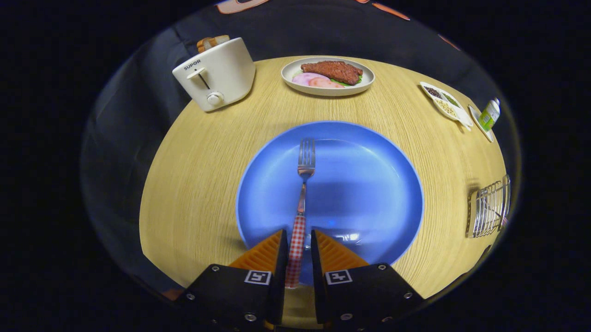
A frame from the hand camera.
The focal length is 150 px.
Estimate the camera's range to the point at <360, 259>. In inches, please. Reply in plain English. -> Looking through the camera, the point at <360, 259> is about 3.2 inches away.
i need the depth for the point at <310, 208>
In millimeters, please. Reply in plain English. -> The point at <310, 208> has a depth from the camera of 165 millimeters.
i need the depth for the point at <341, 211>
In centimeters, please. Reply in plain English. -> The range from the camera to the point at <341, 211> is 15.9 centimeters.
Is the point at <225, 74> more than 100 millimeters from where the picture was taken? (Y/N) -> Y
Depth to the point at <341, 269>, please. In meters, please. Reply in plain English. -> The estimated depth of the point at <341, 269> from the camera is 0.072 meters.
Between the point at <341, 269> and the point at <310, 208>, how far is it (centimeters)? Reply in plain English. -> As the crow flies, the point at <310, 208> to the point at <341, 269> is 9.7 centimeters.
